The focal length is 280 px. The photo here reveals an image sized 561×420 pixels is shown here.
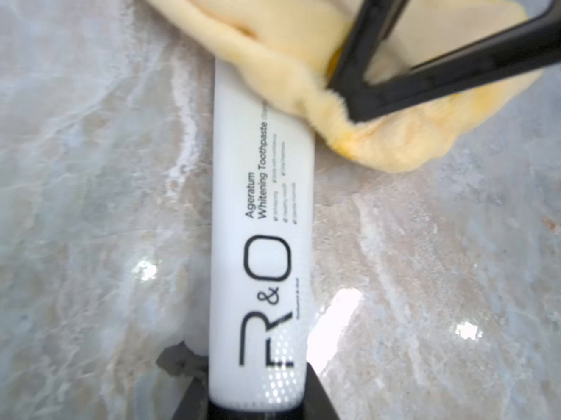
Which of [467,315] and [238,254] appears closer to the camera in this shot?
[238,254]

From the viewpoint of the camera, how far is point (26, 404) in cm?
8.0

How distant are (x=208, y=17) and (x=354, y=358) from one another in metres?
0.137

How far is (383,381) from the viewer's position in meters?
0.116

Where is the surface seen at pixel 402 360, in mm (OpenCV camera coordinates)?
(49, 57, 121)

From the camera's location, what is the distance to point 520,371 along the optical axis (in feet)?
0.450

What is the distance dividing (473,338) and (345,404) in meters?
0.067

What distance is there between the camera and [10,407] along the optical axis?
0.258 feet

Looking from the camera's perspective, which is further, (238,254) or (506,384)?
(506,384)

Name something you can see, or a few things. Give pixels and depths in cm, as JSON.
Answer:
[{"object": "cloth", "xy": [272, 32], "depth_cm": 10.5}]

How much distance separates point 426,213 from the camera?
0.143 m

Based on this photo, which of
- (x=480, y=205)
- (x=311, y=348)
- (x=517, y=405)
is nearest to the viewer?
(x=311, y=348)

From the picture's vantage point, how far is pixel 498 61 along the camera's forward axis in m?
0.080

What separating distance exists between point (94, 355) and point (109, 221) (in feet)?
0.138

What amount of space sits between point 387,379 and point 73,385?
11.3 centimetres

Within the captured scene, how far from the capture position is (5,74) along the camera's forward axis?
100 millimetres

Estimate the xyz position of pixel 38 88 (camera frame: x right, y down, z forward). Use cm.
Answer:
(-9.4, -4.4, 10.3)

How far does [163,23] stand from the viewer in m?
0.125
